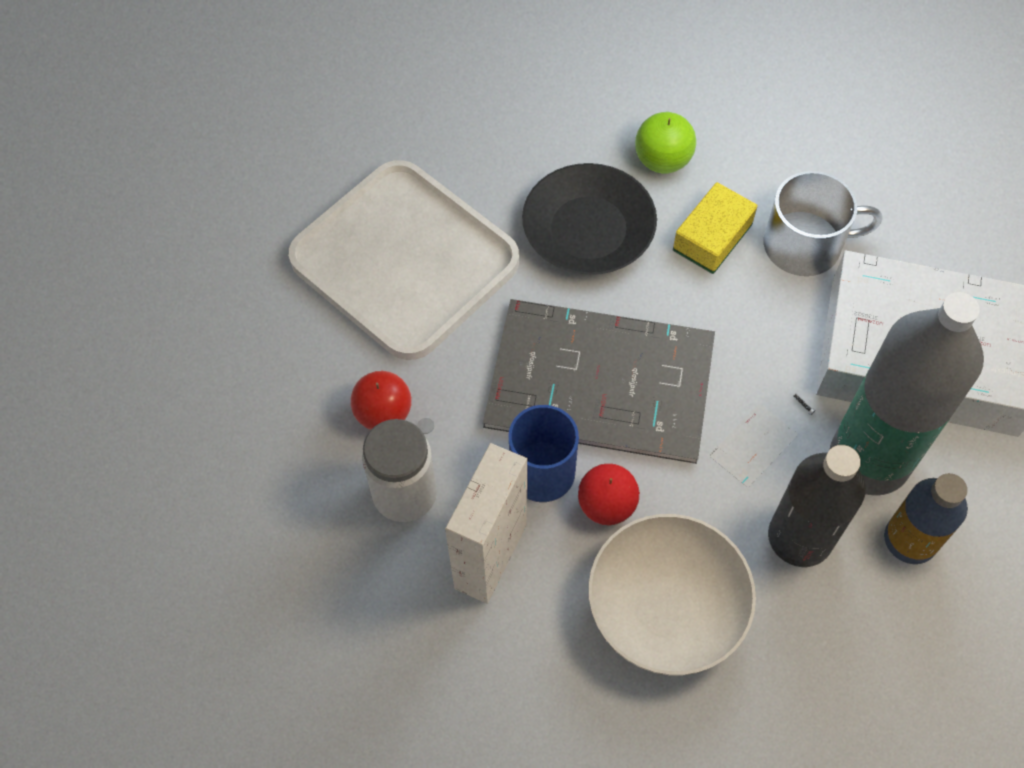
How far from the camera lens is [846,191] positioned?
139.9 cm

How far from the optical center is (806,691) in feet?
3.989

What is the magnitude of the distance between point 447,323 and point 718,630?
1.464 ft

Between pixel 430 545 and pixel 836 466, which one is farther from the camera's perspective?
pixel 430 545

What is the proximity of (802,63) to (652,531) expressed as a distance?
26.84 inches

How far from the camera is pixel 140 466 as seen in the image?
4.371 feet

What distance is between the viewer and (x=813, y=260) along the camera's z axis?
1406 mm

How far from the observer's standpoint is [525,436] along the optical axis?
1.310 metres

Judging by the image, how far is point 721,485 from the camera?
131.7cm

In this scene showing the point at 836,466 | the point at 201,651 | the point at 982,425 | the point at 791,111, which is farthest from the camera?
the point at 791,111

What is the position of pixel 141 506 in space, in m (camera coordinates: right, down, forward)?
(-0.390, 0.129, 1.311)

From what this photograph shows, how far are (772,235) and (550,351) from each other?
0.289m

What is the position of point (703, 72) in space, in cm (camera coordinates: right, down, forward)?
(24.2, -39.4, 157.7)

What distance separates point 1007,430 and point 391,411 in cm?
65.7

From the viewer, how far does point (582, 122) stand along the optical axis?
1542mm

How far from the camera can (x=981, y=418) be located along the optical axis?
4.342ft

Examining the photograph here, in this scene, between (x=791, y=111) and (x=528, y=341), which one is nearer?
(x=528, y=341)
